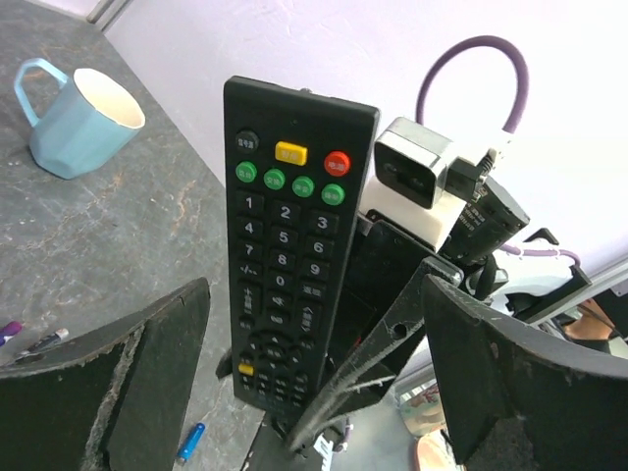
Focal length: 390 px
As seen in the photo, which lies farther from the camera: pixel (458, 147) or pixel (585, 141)? pixel (585, 141)
distance camera pixel (594, 223)
Use cm. Round it. Don't use digits. seventy-three centimetres
What's the depth of pixel (22, 180) in this frame? Use cm. Round it. Don't use digits. forty centimetres
I'm trying to tell which is farther from the camera, pixel (227, 92) or pixel (574, 362). pixel (227, 92)
What's the range from the camera to pixel (319, 306)? Use cm. Round it. Don't use digits. sixteen centimetres
How far is pixel (574, 362) from pixel (585, 141)? Use cm. Round it. Don't use digits. eighty centimetres
